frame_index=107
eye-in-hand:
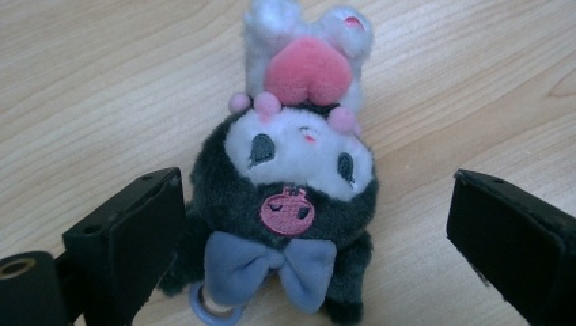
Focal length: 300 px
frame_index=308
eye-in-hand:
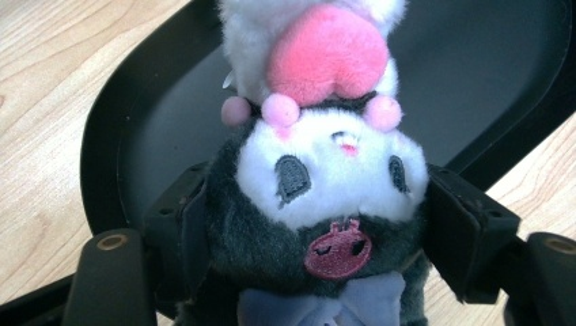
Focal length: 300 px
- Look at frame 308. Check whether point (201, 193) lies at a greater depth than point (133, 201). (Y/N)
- N
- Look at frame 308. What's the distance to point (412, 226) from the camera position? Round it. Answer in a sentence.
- It's 3 inches away.
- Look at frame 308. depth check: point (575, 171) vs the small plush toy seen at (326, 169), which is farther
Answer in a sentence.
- The farther one is point (575, 171).
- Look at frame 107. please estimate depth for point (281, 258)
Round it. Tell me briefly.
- Around 4 inches.
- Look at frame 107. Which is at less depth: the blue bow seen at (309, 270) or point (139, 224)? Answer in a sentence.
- Point (139, 224) is the nearer one.
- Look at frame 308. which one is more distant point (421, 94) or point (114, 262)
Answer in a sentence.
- Point (421, 94) is more distant.
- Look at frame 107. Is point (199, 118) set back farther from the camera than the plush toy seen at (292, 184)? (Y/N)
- Y
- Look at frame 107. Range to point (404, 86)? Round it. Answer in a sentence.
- That's 6 inches.
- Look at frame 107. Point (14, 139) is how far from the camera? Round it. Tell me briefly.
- 6 inches or so.
